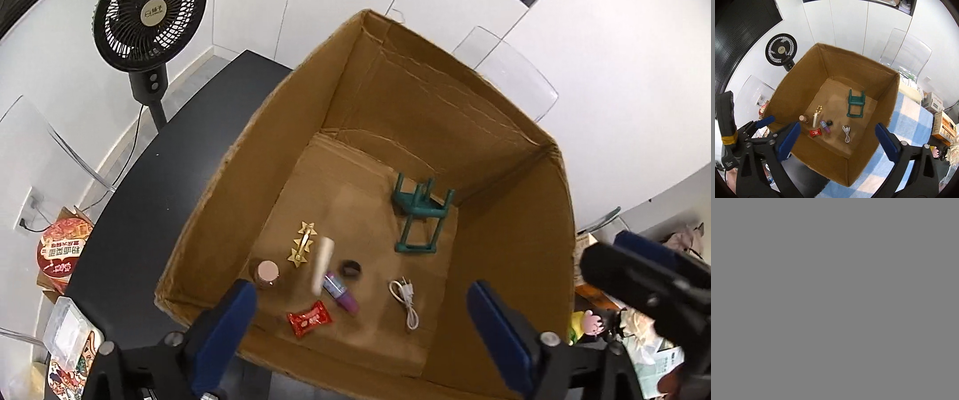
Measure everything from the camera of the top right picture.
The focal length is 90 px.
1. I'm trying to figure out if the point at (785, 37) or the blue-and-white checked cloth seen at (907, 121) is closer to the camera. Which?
The blue-and-white checked cloth seen at (907, 121).
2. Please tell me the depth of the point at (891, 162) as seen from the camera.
276mm.
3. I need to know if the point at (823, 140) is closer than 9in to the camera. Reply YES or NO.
NO.
